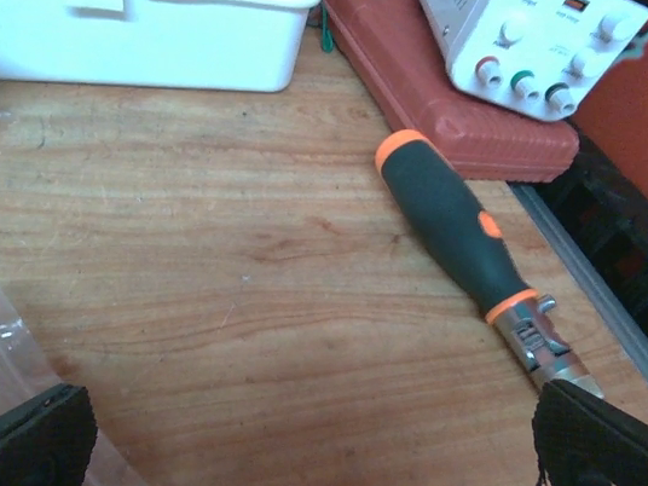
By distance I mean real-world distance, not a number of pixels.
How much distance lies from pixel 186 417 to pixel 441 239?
0.146 metres

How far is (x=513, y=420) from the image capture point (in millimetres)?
202

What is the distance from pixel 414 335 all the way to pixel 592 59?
0.636ft

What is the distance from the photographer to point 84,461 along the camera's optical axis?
0.299ft

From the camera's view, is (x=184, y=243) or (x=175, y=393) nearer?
(x=175, y=393)

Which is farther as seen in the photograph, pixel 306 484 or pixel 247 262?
pixel 247 262

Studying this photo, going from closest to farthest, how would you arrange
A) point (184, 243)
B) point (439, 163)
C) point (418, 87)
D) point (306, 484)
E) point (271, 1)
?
1. point (306, 484)
2. point (184, 243)
3. point (439, 163)
4. point (271, 1)
5. point (418, 87)

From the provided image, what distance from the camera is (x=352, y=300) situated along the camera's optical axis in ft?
0.743

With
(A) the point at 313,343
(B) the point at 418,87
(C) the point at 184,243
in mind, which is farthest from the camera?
(B) the point at 418,87

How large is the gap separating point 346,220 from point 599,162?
0.203 metres

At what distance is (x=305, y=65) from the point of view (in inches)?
14.71

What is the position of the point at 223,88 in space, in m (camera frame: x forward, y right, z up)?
(0.319, -0.069, 0.105)

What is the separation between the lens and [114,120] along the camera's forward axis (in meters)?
0.276

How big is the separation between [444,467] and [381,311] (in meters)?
0.072

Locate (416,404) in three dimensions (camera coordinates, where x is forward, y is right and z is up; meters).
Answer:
(0.197, 0.039, -0.067)

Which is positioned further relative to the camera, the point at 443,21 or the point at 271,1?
the point at 443,21

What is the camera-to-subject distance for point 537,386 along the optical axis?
0.211 metres

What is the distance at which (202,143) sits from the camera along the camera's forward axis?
0.280 meters

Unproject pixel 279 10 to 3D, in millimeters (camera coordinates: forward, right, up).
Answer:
(284, -27, 142)

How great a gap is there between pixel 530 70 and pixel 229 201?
195 millimetres

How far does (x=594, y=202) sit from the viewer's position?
1.041 ft

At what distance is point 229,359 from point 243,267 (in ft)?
0.161

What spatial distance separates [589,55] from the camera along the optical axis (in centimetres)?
27.2
